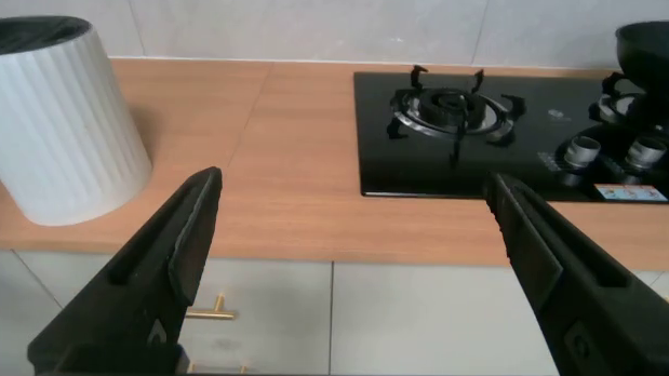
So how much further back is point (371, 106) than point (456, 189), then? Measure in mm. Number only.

152

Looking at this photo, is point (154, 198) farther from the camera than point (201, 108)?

nope

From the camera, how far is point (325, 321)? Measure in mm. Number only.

539

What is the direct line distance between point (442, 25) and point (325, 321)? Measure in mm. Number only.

677

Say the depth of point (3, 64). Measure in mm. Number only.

307

